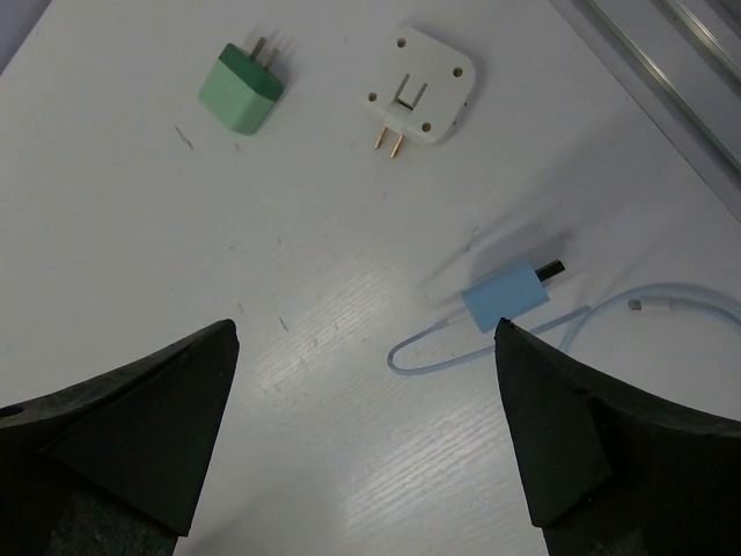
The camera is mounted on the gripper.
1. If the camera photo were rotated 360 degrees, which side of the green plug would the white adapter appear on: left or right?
right
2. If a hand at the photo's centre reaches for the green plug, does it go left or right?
left
